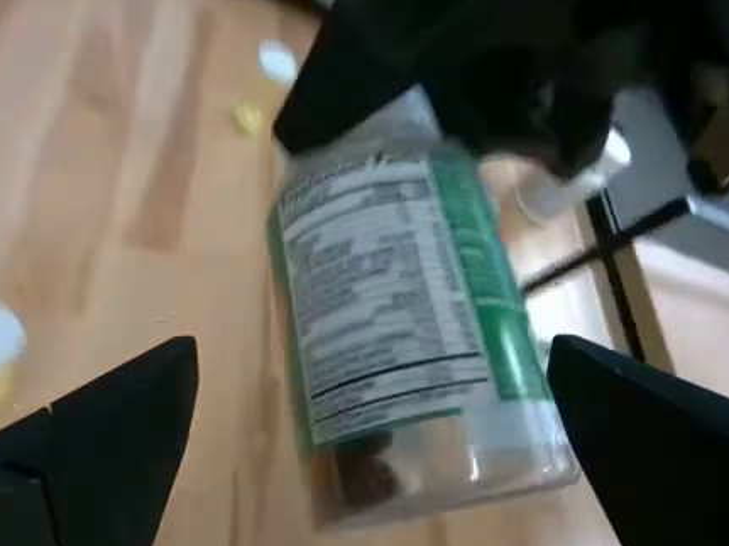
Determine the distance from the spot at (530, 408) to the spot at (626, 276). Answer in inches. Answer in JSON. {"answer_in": 8.2}
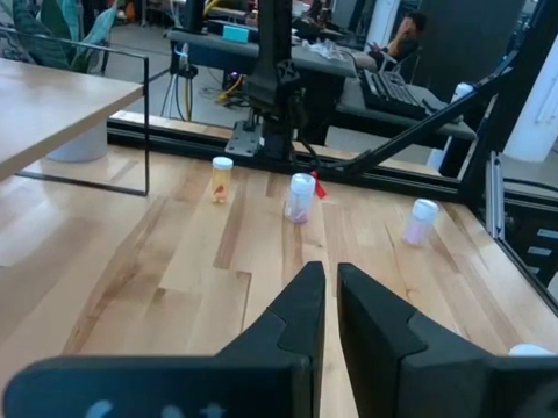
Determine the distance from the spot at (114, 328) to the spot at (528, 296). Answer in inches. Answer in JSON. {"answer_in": 18.5}
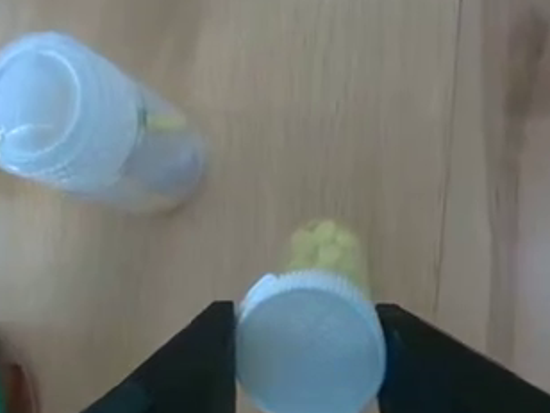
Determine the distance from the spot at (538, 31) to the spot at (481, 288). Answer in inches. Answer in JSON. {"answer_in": 5.2}
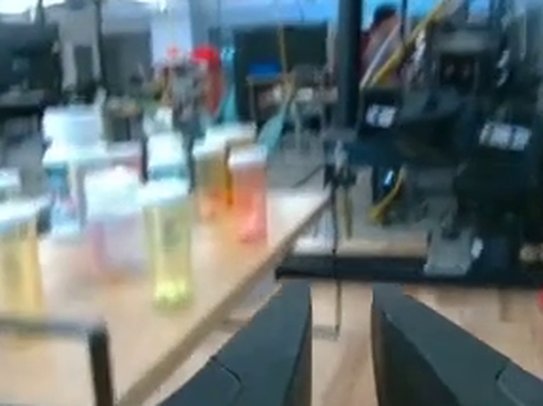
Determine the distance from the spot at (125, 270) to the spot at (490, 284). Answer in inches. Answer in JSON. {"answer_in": 13.3}
